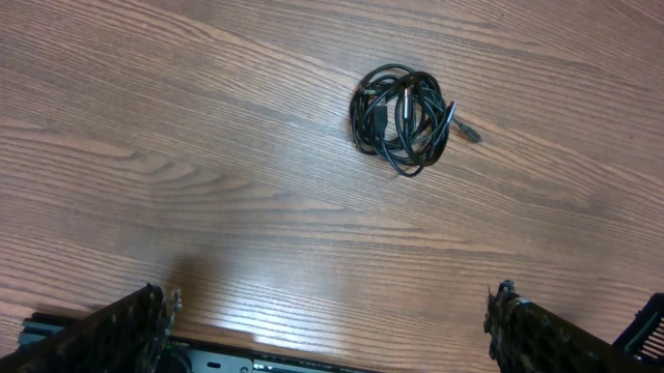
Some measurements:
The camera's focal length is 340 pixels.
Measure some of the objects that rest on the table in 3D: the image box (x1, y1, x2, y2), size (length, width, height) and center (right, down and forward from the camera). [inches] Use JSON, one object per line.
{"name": "coiled black cable", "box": [350, 64, 481, 177], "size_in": [5.4, 4.8, 2.1], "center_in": [3.5, -3.1, 15.9]}

